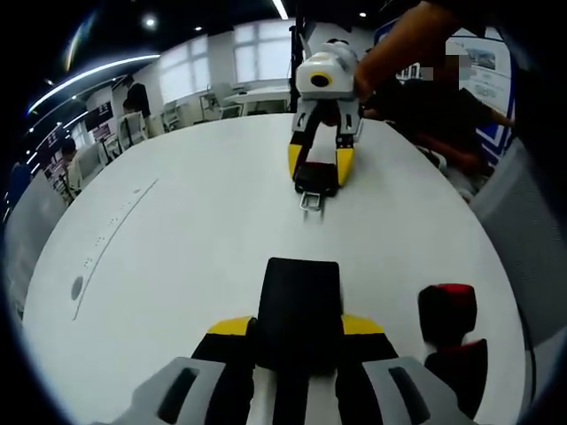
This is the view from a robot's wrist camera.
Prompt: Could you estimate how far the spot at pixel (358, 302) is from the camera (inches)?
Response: That's 5.2 in.

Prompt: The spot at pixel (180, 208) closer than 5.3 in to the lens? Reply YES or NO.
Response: NO

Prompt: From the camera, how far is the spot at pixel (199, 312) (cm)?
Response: Estimated at 12.7 cm.

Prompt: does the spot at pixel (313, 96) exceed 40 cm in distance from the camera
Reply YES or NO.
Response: NO

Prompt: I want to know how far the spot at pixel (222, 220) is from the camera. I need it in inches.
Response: Approximately 7.9 in.

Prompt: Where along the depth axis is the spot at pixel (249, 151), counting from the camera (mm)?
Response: The depth is 336 mm.

